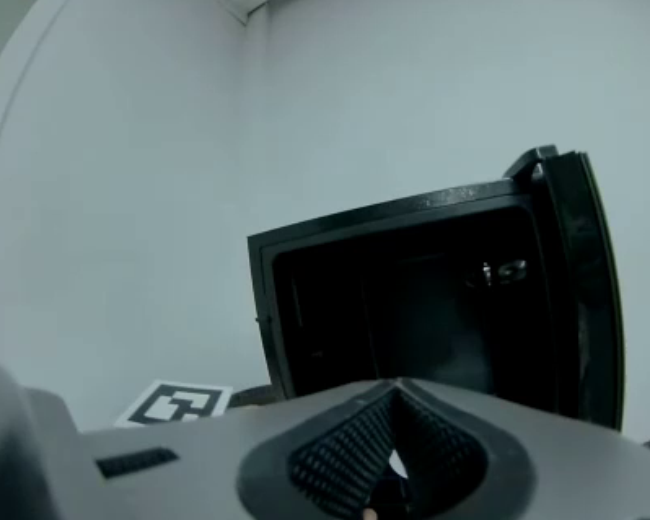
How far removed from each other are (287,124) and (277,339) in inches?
39.38

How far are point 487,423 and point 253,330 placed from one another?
3.589ft

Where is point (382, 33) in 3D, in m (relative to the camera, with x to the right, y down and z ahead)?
(0.180, -0.998, 0.833)

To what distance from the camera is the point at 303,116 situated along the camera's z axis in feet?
3.25

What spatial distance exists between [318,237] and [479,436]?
258 millimetres

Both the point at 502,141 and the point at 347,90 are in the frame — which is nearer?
the point at 502,141

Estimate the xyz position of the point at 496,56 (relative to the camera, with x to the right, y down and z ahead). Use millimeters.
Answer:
(575, -777, 597)

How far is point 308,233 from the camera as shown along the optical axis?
299 mm

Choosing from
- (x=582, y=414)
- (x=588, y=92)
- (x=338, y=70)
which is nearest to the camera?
(x=582, y=414)

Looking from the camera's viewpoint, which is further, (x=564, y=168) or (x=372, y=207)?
(x=372, y=207)

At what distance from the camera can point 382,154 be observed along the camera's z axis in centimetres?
81.8

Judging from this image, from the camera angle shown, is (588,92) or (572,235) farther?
(588,92)

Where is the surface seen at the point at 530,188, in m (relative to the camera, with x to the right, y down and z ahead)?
(0.208, -0.077, 0.190)

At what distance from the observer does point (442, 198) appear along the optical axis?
23.3 centimetres

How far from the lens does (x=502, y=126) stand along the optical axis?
23.82 inches

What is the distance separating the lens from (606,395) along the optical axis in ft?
0.37

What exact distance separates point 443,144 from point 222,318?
1025mm

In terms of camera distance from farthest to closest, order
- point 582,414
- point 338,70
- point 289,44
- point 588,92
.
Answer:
point 289,44, point 338,70, point 588,92, point 582,414

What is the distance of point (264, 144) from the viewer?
1084mm

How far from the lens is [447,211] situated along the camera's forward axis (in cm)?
23.0

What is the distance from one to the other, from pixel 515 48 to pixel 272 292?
114.3 centimetres

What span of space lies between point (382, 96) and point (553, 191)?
87.8 cm

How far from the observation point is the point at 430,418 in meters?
0.07
